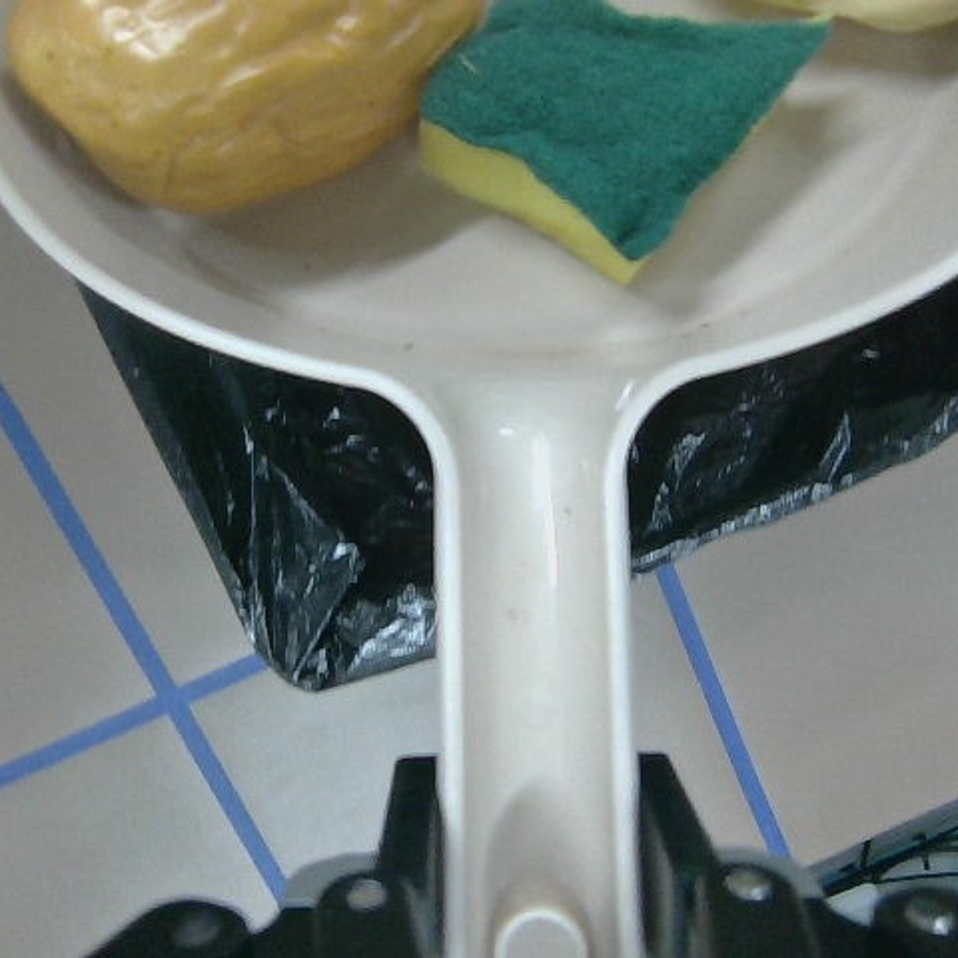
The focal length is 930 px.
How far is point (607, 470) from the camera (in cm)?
15.0
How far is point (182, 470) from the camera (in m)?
0.30
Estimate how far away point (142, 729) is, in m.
0.43
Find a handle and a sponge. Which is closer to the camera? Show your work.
Handle: at (537, 777), depth ≈ 14.0 cm
Sponge: at (577, 118), depth ≈ 19.3 cm
Comparison: 14.0 < 19.3
Closer to the camera: handle
